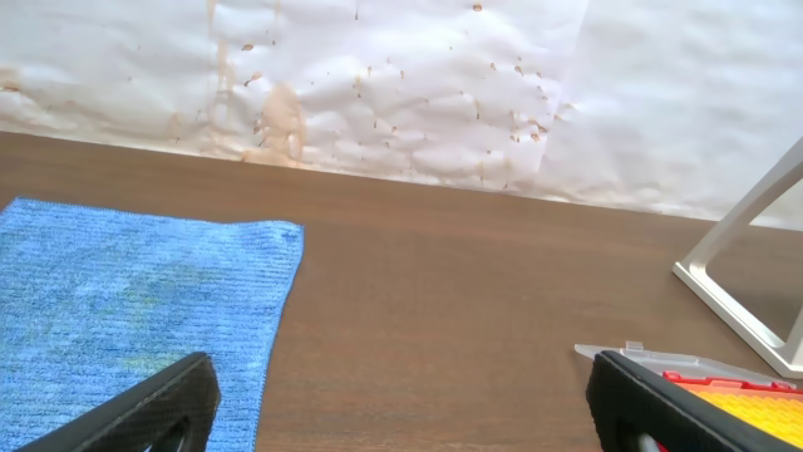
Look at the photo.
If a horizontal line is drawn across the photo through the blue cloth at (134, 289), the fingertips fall below it.
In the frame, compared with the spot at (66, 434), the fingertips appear higher.
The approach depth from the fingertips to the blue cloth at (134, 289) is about 19.0 cm.
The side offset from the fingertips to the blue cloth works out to 22.5 cm to the left.
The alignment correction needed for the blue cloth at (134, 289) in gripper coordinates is 22.5 cm to the left and 12.0 cm down.
